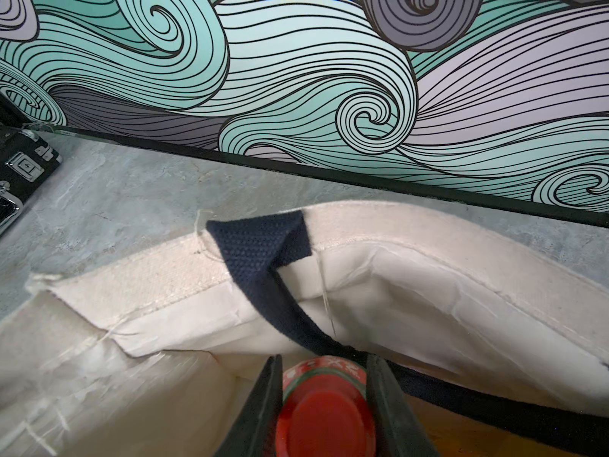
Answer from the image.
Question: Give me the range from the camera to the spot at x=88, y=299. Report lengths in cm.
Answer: 11 centimetres

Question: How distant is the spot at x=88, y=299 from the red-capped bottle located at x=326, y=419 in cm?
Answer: 11 centimetres

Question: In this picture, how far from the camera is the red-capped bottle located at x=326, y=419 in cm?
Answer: 7 centimetres

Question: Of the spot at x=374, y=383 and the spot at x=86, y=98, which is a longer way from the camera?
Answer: the spot at x=86, y=98

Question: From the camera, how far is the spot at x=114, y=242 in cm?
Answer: 40 centimetres

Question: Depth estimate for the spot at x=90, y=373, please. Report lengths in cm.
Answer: 13 centimetres

